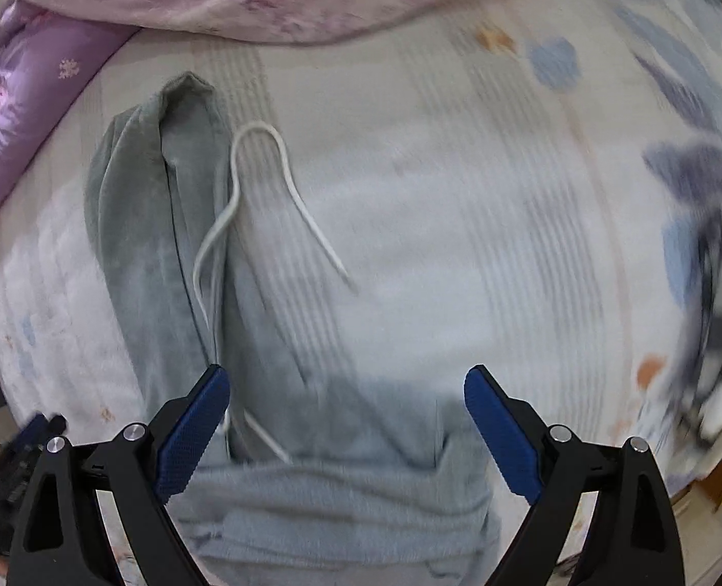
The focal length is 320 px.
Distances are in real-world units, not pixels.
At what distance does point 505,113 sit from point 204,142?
257 mm

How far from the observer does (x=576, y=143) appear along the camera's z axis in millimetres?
194

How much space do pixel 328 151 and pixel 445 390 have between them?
20.9 cm

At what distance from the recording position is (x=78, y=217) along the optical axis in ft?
0.93

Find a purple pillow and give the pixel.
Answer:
(27, 103)

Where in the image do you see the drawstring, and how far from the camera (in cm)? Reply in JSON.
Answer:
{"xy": [235, 192], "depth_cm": 24.0}

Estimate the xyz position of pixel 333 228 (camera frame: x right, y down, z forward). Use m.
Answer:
(-0.021, -0.050, 0.241)

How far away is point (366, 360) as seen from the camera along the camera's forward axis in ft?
0.81

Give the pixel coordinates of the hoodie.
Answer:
(334,487)

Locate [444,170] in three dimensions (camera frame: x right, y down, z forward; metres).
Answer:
(0.063, -0.091, 0.218)

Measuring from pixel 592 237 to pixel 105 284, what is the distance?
1.629ft

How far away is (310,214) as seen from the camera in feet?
0.79

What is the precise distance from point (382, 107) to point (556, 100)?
15.0 centimetres

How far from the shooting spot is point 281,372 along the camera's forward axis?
254mm

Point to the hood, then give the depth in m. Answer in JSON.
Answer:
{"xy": [161, 164], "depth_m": 0.231}

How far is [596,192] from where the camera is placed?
0.645 ft

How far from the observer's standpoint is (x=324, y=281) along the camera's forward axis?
0.25 m

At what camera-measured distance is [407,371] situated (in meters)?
0.24
